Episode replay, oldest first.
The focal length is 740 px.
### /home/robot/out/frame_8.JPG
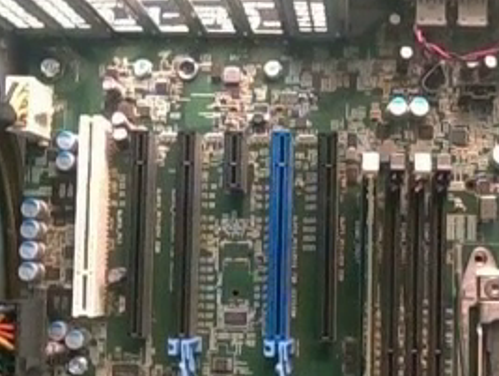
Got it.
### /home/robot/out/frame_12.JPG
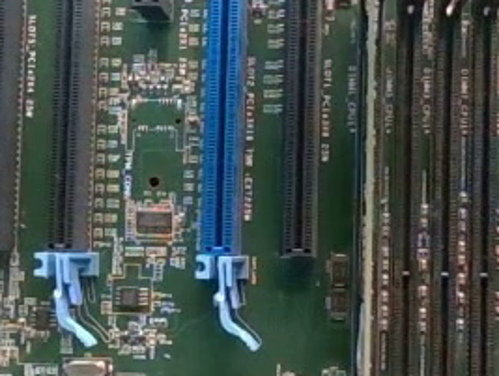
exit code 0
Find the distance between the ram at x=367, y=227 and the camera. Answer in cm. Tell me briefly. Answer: The ram at x=367, y=227 is at a depth of 18.2cm.
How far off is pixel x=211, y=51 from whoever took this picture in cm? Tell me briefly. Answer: The distance between the lens and pixel x=211, y=51 is 19.9cm.
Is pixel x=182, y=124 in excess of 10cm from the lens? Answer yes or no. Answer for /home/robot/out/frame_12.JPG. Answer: yes
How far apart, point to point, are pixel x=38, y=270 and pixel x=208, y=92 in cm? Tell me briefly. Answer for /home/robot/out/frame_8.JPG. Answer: From pixel x=38, y=270 to pixel x=208, y=92 it is 10.8cm.
